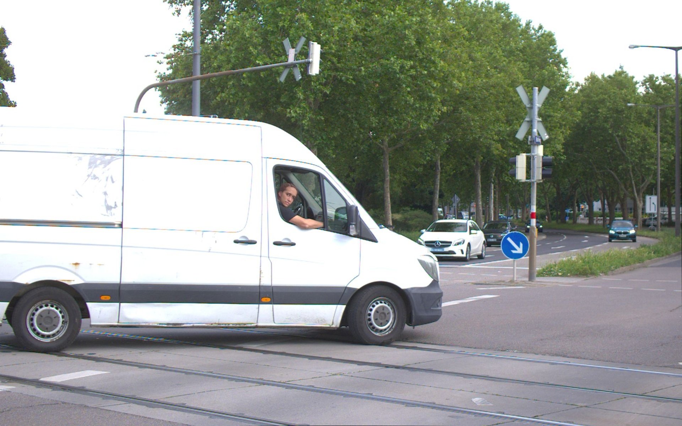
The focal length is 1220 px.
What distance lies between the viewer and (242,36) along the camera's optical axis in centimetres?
4689

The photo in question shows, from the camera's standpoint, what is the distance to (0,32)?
57.3 m

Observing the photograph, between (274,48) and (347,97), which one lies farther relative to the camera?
(347,97)

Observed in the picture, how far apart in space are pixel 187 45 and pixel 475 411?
46102 mm

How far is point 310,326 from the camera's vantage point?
1347cm

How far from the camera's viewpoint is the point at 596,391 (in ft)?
34.8

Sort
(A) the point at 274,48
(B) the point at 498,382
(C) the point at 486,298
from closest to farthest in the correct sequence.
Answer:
(B) the point at 498,382
(C) the point at 486,298
(A) the point at 274,48

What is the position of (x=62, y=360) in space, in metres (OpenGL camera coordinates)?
(-2.74, -1.50, -12.07)

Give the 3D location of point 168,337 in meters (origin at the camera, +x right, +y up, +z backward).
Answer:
(-2.01, -1.52, -14.42)

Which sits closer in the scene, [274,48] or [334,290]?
[334,290]

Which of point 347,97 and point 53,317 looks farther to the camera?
point 347,97

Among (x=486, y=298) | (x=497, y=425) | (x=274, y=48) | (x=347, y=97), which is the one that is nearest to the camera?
(x=497, y=425)

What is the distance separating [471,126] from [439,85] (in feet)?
45.5

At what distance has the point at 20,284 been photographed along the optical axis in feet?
42.1

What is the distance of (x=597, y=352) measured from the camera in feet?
43.5

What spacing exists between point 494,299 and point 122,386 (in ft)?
36.7

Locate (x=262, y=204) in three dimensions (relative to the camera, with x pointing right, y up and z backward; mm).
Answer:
(-840, 45, -13360)

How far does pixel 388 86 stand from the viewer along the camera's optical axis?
46.1 m

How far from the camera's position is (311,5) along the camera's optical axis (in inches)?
1736

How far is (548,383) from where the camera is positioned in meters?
11.0

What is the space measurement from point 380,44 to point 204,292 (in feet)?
115

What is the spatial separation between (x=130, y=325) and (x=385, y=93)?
3918cm

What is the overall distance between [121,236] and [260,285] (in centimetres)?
160
